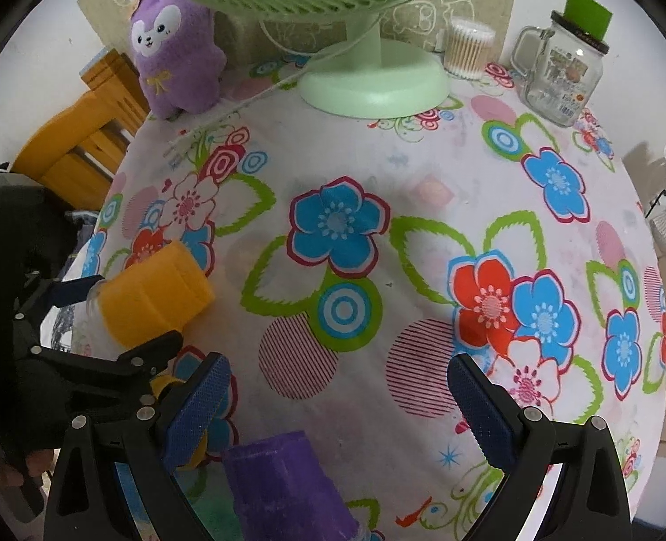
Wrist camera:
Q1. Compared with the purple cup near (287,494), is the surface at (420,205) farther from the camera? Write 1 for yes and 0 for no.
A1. 1

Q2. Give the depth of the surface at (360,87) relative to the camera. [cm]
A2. 23.0 cm.

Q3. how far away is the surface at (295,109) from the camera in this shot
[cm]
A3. 25.5 cm.

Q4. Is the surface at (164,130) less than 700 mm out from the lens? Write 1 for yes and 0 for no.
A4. 1

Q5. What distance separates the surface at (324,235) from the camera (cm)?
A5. 20.0 cm.

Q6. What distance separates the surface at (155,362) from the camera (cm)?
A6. 12.6 cm.

